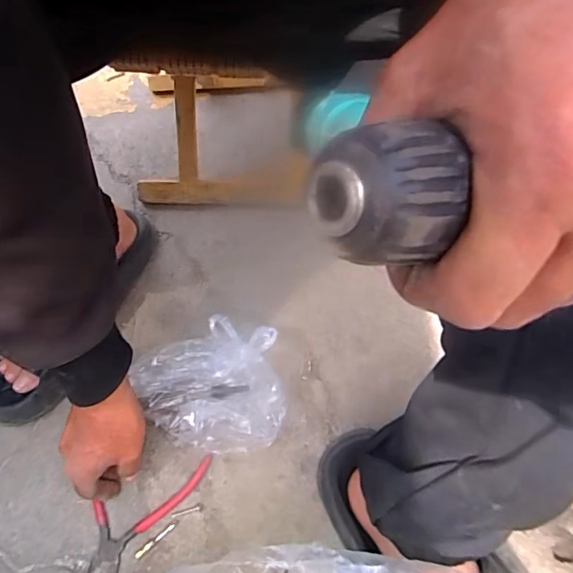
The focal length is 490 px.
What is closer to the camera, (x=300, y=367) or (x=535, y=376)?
(x=535, y=376)

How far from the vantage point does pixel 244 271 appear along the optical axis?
63.6 centimetres

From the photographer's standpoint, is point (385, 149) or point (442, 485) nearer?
point (385, 149)

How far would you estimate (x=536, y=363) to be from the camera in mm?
294

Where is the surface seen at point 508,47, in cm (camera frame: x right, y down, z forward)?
(5.3, -5.7, 11.8)

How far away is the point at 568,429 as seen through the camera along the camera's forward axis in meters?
0.27

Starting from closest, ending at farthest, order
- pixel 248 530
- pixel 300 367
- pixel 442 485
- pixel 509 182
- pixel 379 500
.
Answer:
pixel 509 182, pixel 442 485, pixel 379 500, pixel 248 530, pixel 300 367

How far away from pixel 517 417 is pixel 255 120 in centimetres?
51.3

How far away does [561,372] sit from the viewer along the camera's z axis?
286mm

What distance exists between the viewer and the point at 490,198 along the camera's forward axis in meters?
0.12

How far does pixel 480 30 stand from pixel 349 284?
48.9cm

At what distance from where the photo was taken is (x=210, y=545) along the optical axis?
1.593 feet

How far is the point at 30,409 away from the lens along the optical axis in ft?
1.66

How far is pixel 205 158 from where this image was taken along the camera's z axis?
673mm

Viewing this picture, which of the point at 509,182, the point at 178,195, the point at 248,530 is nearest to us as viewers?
the point at 509,182

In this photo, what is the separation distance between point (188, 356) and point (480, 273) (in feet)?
1.50

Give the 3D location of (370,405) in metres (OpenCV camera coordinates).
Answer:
(0.092, 0.130, 0.549)

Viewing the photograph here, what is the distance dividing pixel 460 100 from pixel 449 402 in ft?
0.89

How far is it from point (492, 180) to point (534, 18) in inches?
1.58

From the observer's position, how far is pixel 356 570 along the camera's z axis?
0.32 m

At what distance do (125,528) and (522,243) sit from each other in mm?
493

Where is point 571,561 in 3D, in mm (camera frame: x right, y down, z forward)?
(265, 256, 486)

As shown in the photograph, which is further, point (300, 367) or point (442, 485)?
point (300, 367)
